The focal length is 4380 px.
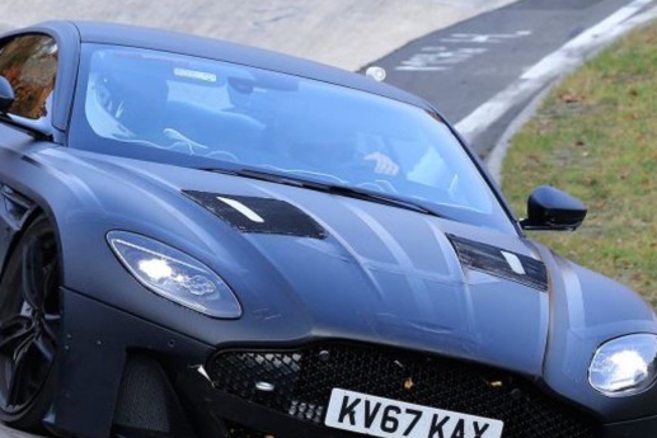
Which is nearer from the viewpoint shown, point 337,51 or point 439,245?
point 439,245

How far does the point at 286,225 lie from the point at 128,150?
1.44 metres

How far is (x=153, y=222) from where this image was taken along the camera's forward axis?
12.3 meters

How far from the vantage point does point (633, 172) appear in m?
27.0

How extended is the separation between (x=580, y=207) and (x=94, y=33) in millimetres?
1815

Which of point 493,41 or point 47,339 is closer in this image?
point 47,339

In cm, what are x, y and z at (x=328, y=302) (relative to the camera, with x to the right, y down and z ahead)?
(0, 22, 1172)

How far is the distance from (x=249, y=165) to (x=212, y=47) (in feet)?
5.86

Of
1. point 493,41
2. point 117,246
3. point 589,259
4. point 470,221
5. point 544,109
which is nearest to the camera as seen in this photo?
point 117,246

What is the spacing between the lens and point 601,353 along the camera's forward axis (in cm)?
1232

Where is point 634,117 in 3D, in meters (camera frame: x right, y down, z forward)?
(2.13, -0.71, 30.55)

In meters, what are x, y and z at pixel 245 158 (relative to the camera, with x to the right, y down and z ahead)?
(-0.27, -0.20, 14.14)

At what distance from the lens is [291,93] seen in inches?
595

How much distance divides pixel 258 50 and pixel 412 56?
20.9 metres

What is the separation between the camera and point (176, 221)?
12.3 metres

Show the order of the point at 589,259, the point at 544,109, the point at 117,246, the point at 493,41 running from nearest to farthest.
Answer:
the point at 117,246, the point at 589,259, the point at 544,109, the point at 493,41

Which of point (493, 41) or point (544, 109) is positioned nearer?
point (544, 109)

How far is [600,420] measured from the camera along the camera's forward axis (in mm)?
12056

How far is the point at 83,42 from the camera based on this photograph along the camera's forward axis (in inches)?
598

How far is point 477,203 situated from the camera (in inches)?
583

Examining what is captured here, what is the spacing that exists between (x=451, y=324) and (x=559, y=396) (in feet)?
1.19

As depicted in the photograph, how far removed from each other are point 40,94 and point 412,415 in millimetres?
3616

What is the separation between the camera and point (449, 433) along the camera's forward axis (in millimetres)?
11669
